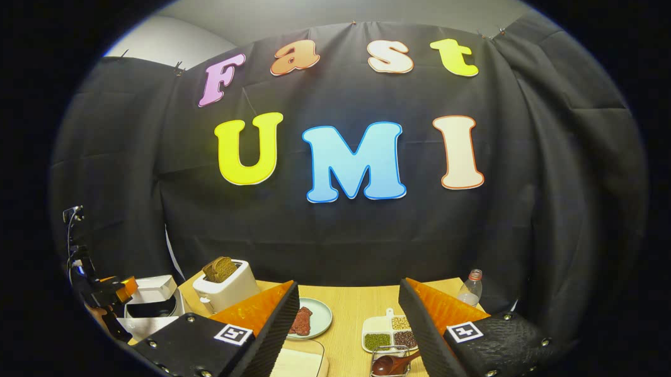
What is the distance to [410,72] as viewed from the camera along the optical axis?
66.4cm

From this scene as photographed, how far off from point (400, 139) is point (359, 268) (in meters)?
0.54

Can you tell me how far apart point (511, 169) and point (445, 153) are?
1.056 ft

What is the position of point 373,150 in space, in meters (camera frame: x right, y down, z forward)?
(0.126, -0.148, 0.663)

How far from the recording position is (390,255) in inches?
25.93

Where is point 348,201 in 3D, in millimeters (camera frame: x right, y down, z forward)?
(42, 48, 677)

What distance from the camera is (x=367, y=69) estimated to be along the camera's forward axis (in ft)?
2.23

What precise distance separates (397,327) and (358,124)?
728 millimetres

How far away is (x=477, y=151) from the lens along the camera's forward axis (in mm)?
614

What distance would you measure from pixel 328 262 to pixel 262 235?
27.7cm

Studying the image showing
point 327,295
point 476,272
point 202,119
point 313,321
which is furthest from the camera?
point 202,119

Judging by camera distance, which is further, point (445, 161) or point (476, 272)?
point (445, 161)

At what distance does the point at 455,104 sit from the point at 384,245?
680 millimetres

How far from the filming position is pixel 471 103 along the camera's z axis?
621 millimetres

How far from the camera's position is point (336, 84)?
2.260 ft

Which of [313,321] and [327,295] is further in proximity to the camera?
[327,295]

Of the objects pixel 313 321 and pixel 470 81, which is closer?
pixel 313 321

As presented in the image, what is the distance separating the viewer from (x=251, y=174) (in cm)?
70.9

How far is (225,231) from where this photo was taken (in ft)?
2.42

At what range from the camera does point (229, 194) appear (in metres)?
0.73

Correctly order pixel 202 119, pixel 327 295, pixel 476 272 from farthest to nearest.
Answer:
pixel 202 119, pixel 327 295, pixel 476 272

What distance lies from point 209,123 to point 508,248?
139.6 cm

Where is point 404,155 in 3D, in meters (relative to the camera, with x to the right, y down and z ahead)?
(0.233, -0.128, 0.651)
